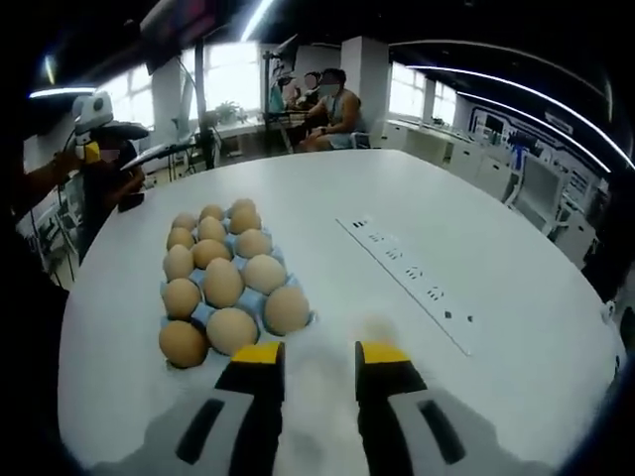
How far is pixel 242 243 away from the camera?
21.9 cm

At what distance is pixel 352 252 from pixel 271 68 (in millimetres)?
2049

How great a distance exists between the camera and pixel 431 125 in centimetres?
426.3

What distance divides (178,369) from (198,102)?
881mm

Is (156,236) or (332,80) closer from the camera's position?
(156,236)

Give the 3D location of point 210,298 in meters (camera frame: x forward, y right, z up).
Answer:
(0.168, -0.100, -0.050)

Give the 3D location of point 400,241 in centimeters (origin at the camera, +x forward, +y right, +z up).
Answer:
(31.0, 12.5, 0.5)

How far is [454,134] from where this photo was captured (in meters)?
3.730

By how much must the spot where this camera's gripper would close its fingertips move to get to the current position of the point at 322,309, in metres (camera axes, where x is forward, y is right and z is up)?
(0.083, -0.008, -0.013)

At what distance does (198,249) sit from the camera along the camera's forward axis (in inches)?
7.91

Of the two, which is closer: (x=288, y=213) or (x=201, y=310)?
(x=201, y=310)

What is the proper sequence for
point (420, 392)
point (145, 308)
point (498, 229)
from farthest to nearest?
point (498, 229) → point (145, 308) → point (420, 392)

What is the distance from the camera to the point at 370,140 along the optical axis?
1.908m

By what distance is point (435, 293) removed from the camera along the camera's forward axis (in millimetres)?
228

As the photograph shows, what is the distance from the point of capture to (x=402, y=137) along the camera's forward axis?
250.7cm

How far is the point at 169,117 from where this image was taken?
2796 mm

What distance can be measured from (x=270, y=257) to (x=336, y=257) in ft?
0.342

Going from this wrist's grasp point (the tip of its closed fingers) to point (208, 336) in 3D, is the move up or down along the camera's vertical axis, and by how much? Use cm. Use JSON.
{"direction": "down", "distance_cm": 1.9}

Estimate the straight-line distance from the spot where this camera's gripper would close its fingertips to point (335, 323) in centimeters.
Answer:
4.0

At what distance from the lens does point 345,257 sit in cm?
27.7

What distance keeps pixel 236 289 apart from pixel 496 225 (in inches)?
22.30

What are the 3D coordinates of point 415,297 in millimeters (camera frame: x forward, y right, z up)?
(223, 112, -63)

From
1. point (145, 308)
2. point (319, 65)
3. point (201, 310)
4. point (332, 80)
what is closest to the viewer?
point (201, 310)

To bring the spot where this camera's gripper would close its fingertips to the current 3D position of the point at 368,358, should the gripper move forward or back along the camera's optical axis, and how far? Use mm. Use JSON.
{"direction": "back", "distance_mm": 40}

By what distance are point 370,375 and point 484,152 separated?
258.0 centimetres

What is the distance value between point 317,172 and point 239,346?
1.658ft

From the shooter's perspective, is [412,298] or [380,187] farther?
[380,187]
